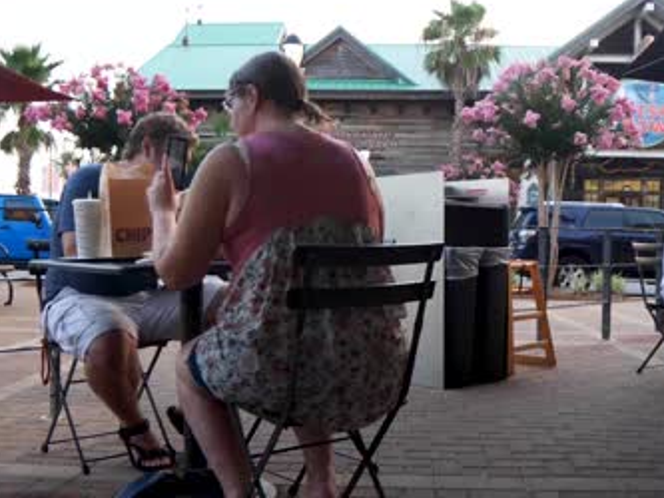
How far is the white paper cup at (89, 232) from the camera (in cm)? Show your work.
Edge pixels: (87, 198), (89, 258)
Physical span: about 21.1 cm
Span in pixels = sqrt((89 - 87)^2 + (258 - 198)^2) = 60 px
Focal length: about 890 px
Depth = focal length * physical span / span in pixels = 890 * 21.1 / 60 = 313.0 cm
